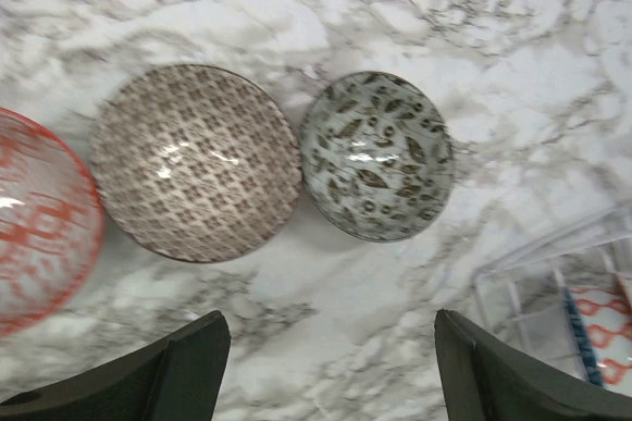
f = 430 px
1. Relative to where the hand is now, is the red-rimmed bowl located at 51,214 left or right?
From what I can see, left.
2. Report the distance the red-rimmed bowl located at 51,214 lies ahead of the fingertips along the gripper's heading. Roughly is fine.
Estimated 4in.
